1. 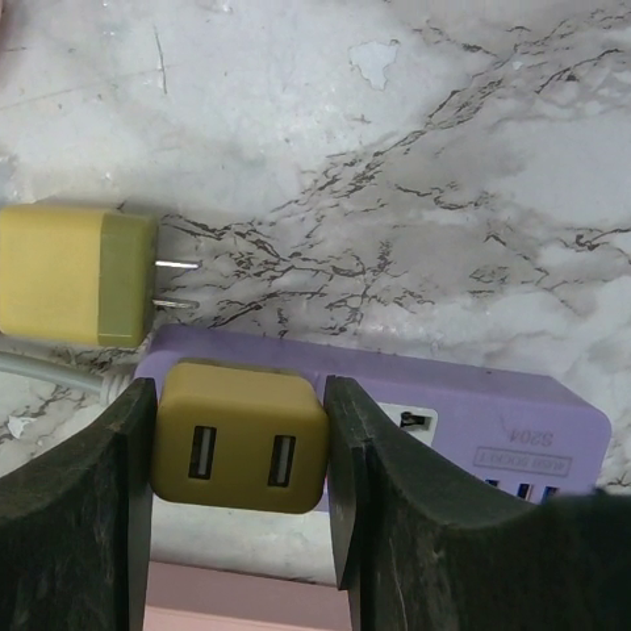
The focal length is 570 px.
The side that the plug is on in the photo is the left.
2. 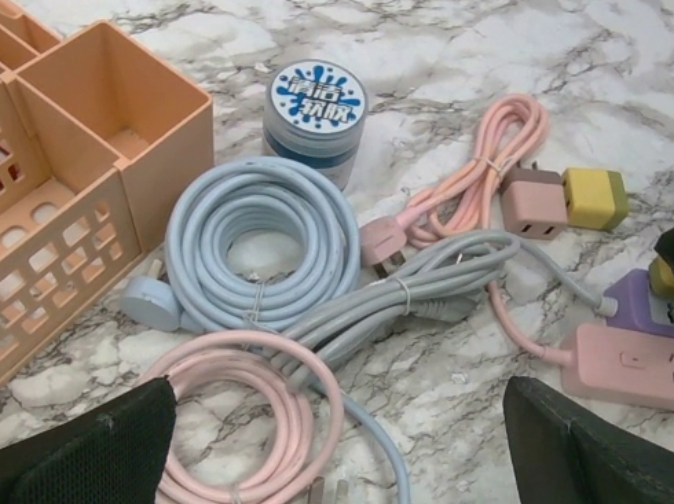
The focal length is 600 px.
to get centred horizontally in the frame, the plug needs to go left.
